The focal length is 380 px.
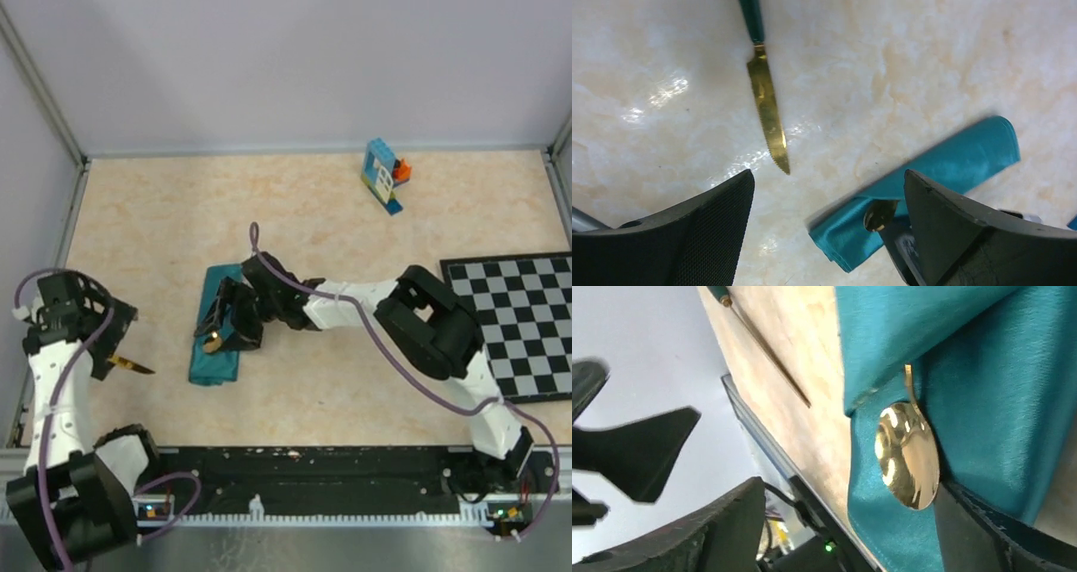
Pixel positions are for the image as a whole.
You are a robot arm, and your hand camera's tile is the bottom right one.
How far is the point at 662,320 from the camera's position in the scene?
470 millimetres

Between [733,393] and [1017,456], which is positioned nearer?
[1017,456]

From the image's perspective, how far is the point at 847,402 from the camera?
15.7 cm

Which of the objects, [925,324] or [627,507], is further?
[627,507]

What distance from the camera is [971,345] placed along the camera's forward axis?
0.093 metres

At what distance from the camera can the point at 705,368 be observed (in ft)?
1.759

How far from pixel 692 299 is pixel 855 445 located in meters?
0.381

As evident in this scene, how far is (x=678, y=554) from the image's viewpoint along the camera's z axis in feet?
0.263

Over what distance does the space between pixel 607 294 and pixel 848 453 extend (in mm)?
351

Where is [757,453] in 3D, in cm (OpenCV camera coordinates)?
(-10.3, 3.8, 60.5)

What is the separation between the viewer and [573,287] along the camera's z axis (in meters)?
0.409

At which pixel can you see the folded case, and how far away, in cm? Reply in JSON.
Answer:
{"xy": [977, 350], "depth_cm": 9.2}

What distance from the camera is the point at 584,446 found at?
0.294 meters

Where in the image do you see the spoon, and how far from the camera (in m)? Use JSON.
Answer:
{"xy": [907, 455], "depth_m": 0.131}

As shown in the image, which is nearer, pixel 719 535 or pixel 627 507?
pixel 719 535

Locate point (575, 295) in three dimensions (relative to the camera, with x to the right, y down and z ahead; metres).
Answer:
(-0.258, -0.138, 0.413)

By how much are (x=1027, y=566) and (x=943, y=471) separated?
2.52 inches

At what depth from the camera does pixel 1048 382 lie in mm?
75

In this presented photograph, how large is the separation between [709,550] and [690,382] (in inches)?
18.77
